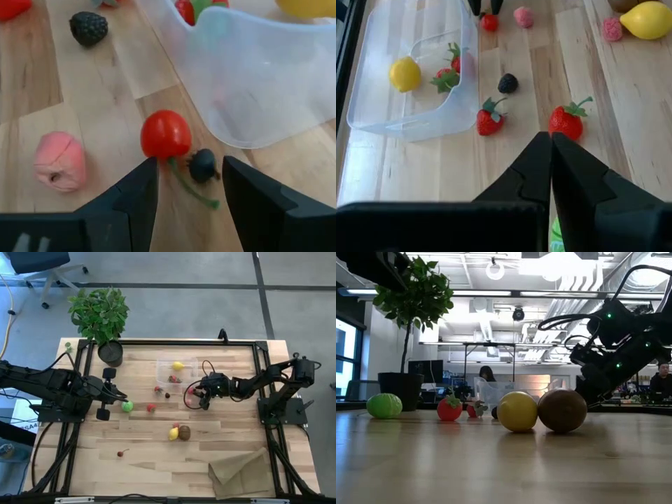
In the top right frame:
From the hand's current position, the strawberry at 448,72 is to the left.
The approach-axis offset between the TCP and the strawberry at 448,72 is 29.2 cm.
